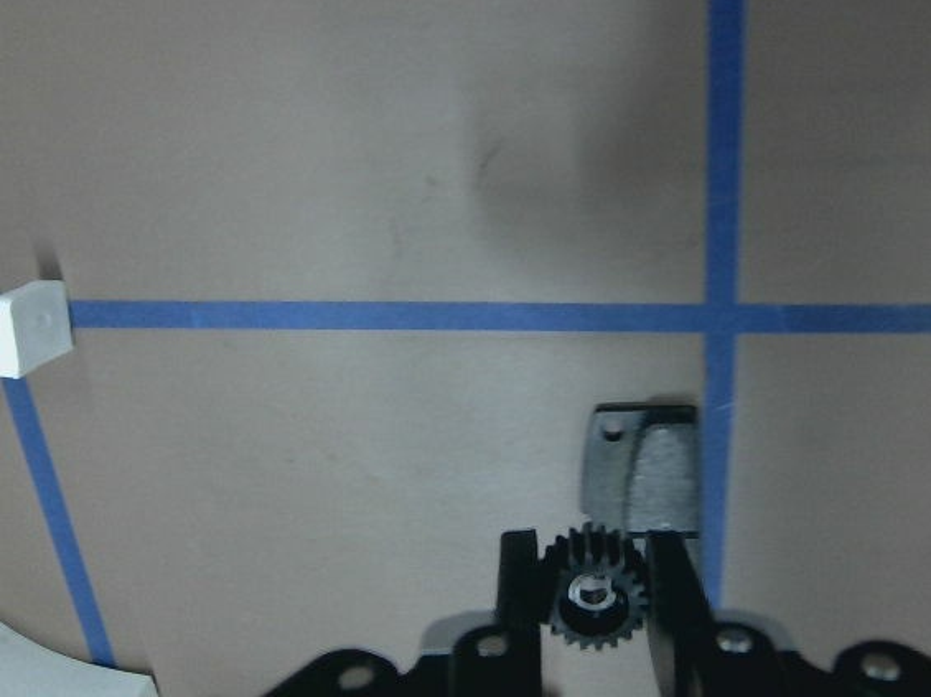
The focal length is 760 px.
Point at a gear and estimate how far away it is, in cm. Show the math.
Location: (598, 569)
Edge pixels: (556, 590), (644, 581)
Span in pixels = √((644 - 556)² + (590 - 581)²) = 88 px
Physical span ≈ 1.7 cm
Depth = focal length × physical span / span in pixels = 760 × 1.7 / 88 = 14.7 cm
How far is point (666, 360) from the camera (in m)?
0.248
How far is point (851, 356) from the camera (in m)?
0.244
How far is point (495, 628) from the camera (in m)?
0.117
